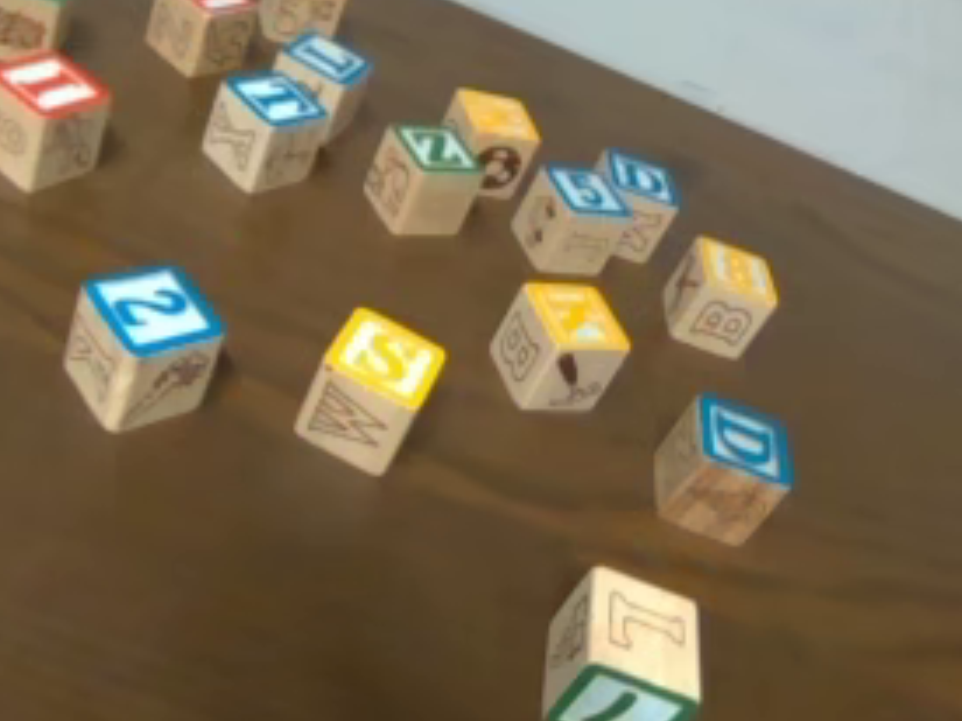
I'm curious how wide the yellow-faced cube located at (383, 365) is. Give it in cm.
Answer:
2.8 cm
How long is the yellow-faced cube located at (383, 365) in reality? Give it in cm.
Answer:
4.1 cm
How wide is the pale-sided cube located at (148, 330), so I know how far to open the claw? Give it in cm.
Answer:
4.5 cm
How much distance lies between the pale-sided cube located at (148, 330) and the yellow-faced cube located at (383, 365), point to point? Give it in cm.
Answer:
6.6 cm
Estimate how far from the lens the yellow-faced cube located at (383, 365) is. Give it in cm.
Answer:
31.9 cm
